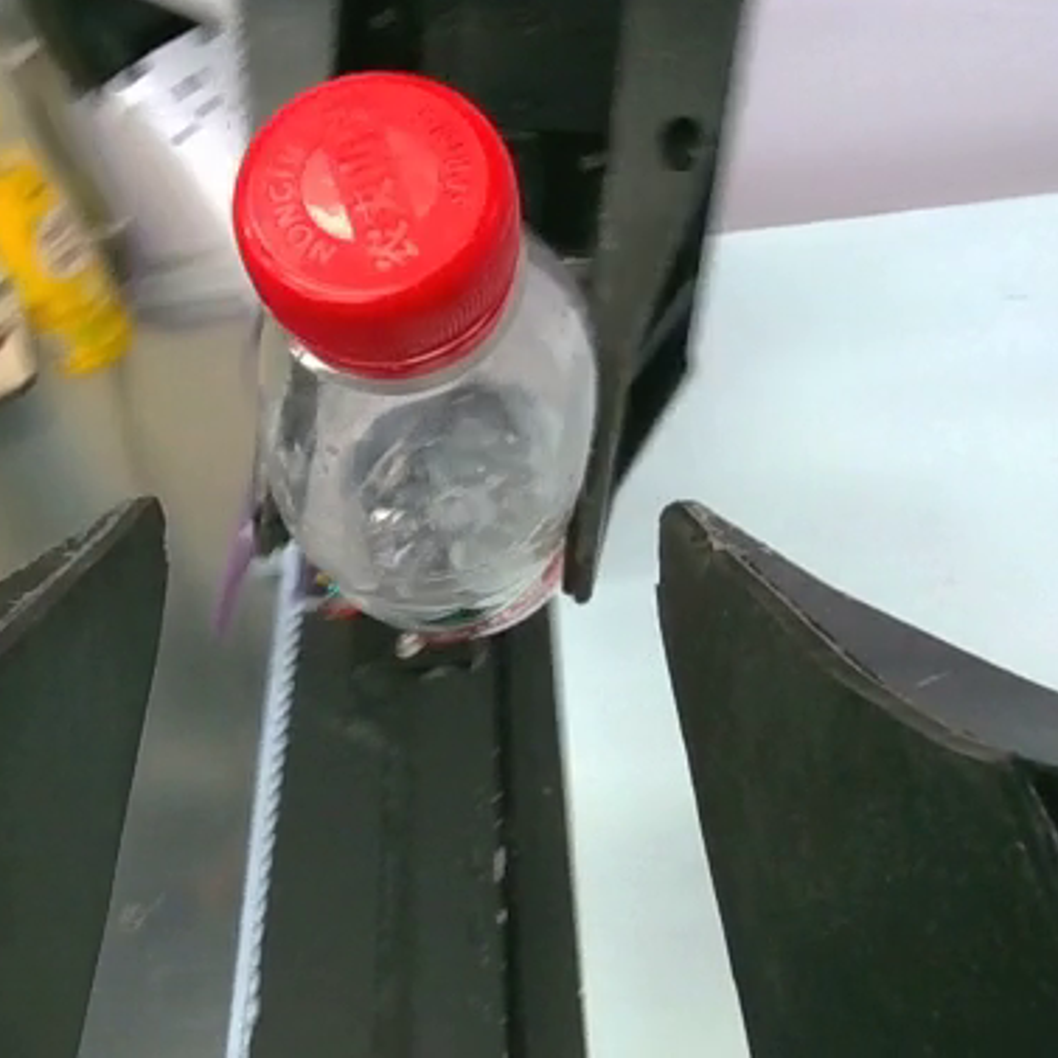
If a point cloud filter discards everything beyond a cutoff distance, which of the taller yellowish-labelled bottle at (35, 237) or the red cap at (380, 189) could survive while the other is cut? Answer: The red cap
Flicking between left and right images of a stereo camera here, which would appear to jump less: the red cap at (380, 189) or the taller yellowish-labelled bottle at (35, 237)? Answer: The taller yellowish-labelled bottle
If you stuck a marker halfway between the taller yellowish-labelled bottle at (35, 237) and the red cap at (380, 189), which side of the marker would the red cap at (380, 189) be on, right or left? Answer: Right
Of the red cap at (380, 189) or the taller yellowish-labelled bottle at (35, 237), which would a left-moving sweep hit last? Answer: The taller yellowish-labelled bottle
